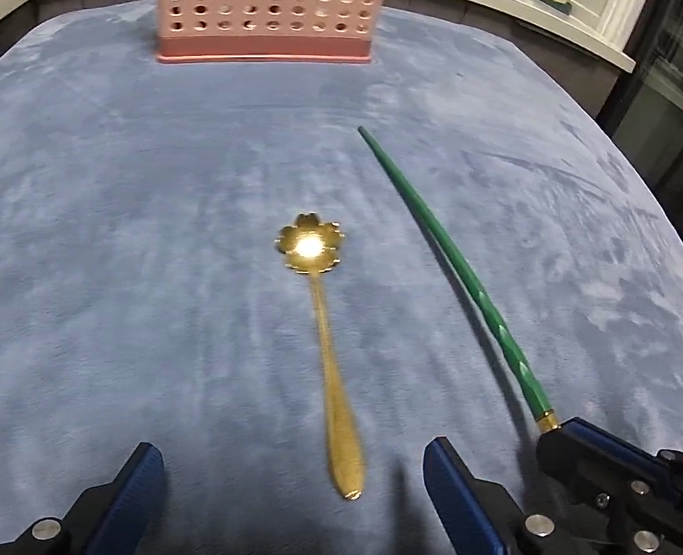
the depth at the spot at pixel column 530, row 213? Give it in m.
0.244

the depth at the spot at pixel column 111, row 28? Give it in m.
0.331

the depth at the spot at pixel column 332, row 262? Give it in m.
0.180

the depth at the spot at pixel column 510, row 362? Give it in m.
0.161

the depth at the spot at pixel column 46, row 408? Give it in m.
0.118

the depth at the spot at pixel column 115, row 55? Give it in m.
0.286

